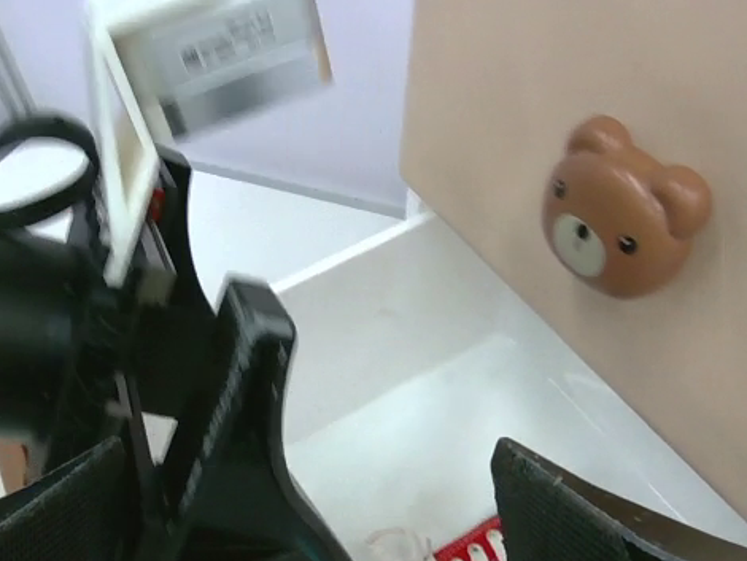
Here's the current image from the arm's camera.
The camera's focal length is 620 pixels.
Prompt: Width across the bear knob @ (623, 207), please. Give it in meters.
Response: Around 0.052 m, I'd say.

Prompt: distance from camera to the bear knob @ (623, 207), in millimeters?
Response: I'd say 189 mm.

